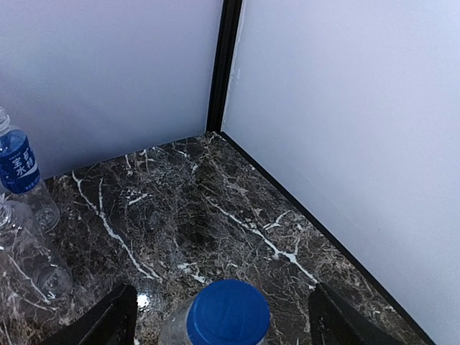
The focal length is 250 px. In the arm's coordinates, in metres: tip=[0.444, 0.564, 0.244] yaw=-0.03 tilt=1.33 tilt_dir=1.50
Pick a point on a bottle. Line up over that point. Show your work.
Bottle: pixel (228, 313)
Where the gripper would land: (224, 298)
Error right in the image ≈ 0.000 m
Error up in the image ≈ -0.010 m
Image right, in the arm's axes = (cos(yaw), sin(yaw)) = (cos(-0.03), sin(-0.03)) = (1.000, -0.030)
Image up, in the arm's axes = (-sin(yaw), cos(yaw)) = (0.030, 1.000)
Move = error right × image right + error up × image up = 0.000 × (1.000, -0.030) + (-0.010) × (0.030, 1.000) = (0.000, -0.010) m
Goal = tip + move = (0.444, 0.564) + (0.000, -0.010) = (0.444, 0.554) m
Length of the move = √(0.000² + (-0.010)²) = 0.010 m
Already lined up (within 0.02 m)? 0.010 < 0.02, so yes
